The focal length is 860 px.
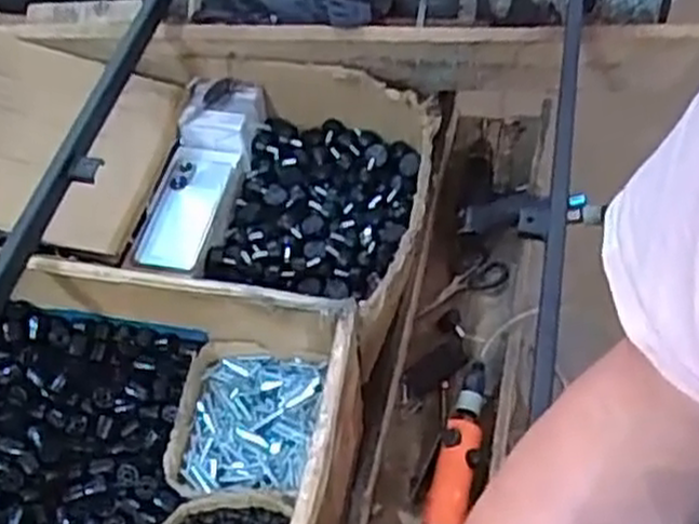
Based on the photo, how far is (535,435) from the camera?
0.480 metres

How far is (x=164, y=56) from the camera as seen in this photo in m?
1.084

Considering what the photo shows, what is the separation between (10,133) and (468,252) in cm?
56.4

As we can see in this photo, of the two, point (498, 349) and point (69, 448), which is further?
point (498, 349)

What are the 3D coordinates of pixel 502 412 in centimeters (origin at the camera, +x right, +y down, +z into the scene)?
(15.9, 15.6, 90.3)

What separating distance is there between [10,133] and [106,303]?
28.8 cm

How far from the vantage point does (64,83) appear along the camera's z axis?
41.04 inches

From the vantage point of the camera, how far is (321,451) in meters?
0.685

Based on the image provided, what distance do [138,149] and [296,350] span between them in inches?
15.18

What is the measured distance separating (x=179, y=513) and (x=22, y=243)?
0.324 meters

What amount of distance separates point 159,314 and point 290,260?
0.178m

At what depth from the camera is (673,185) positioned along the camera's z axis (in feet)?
1.217

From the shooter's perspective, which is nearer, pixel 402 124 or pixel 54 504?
pixel 54 504

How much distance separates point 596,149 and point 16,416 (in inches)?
29.64

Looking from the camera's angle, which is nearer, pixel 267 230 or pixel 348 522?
pixel 348 522

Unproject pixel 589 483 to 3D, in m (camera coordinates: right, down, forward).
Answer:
(0.124, 0.115, 0.453)

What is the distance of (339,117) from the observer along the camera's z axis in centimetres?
107.0

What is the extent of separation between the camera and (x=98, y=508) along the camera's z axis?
809 millimetres

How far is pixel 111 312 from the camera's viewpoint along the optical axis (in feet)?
2.842

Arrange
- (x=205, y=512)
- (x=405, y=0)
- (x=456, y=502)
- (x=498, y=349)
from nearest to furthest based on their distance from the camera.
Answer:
(x=205, y=512) < (x=456, y=502) < (x=498, y=349) < (x=405, y=0)

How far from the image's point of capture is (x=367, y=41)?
39.56 inches

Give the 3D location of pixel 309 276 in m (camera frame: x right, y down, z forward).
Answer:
(-0.045, 0.015, 0.955)

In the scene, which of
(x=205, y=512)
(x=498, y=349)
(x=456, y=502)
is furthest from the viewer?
(x=498, y=349)
